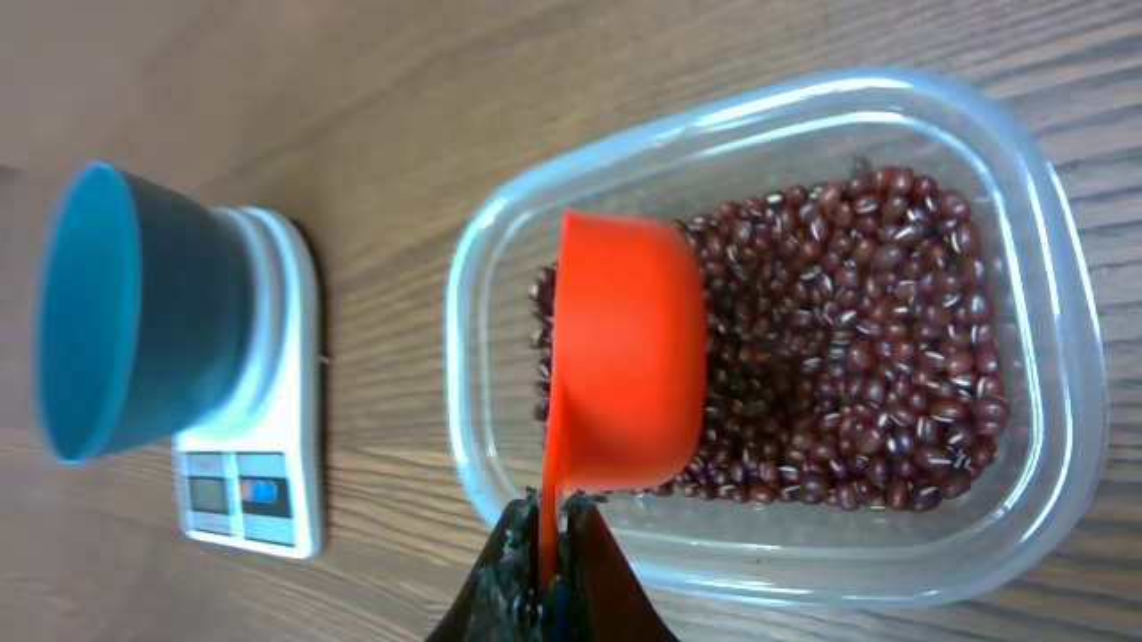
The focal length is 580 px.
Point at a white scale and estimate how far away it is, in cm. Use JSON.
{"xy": [247, 453], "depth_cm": 35.9}
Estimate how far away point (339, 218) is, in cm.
36.4
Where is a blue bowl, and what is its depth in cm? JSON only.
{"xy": [145, 304], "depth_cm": 27.4}
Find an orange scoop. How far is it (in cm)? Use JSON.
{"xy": [628, 359], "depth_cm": 10.8}
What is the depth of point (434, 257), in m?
0.31
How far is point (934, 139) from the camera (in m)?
0.13
